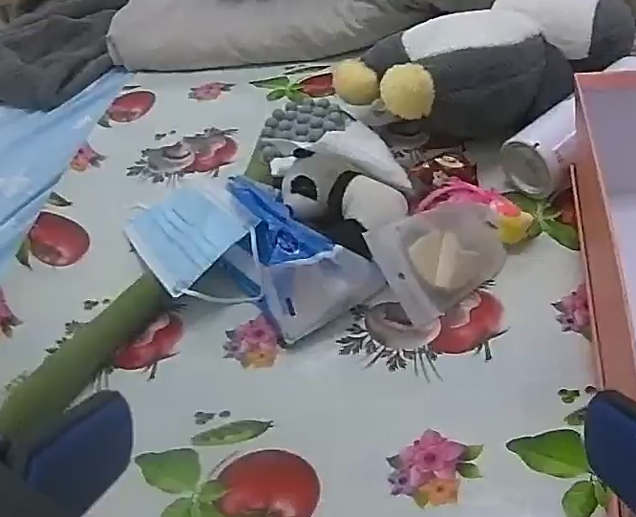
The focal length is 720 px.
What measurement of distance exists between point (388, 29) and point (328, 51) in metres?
0.078

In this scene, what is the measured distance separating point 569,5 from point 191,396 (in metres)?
0.510

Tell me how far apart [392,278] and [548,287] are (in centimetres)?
12.0

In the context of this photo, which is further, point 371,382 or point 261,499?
point 371,382

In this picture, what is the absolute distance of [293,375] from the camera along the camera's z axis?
0.509 meters

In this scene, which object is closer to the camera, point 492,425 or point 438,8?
point 492,425

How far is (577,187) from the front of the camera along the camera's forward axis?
1.798 ft

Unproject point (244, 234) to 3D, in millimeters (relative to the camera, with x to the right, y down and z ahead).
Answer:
(-58, -19, 564)

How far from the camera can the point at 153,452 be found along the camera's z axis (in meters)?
0.476

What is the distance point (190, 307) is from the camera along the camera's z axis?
1.929 feet

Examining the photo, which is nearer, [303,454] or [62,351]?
[303,454]

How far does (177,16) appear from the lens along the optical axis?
3.097ft

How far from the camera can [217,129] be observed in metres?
0.787

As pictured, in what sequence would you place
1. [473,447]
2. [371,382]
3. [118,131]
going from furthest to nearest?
[118,131] > [371,382] > [473,447]

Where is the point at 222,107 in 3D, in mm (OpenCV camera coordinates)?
(-114, -177, 818)

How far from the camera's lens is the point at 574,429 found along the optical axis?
420 mm

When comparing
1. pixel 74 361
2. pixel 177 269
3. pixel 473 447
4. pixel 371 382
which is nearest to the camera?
pixel 473 447

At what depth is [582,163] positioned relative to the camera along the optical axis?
0.512m

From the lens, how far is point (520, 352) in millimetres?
477

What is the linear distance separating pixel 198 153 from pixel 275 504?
0.440 m

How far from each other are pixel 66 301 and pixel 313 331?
0.246 m

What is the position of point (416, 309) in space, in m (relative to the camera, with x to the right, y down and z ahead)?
(0.072, 0.037, 0.517)

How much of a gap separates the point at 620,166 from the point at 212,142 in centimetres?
43.0
